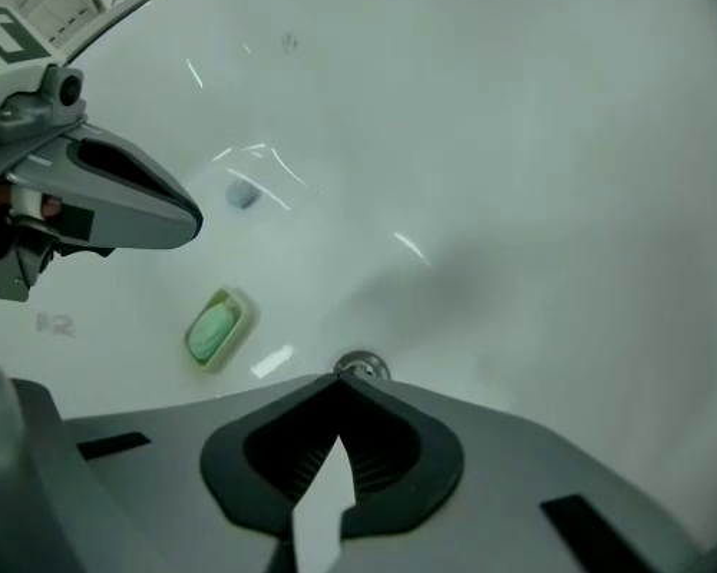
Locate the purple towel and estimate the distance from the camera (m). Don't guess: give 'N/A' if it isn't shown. N/A
Roughly how far is the dish at (217, 327) from the surface at (158, 182) in the actual scene? Don't guess: give 'N/A' if it isn't shown. Best guess: 0.212 m.
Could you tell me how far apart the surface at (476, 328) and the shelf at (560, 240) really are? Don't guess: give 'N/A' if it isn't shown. N/A
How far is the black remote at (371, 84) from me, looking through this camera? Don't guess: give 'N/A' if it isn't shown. N/A
How far away from the viewer does the surface at (165, 113) sit? 0.289 m.
